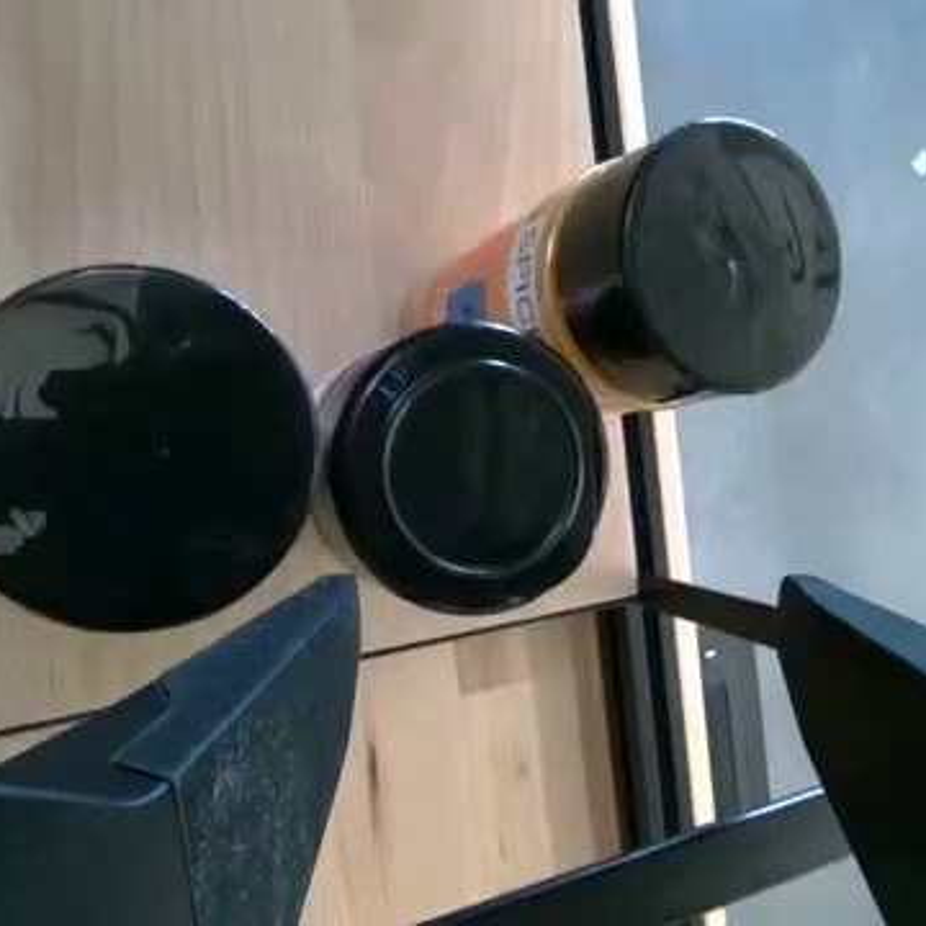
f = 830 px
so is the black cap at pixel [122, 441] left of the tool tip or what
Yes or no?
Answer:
yes
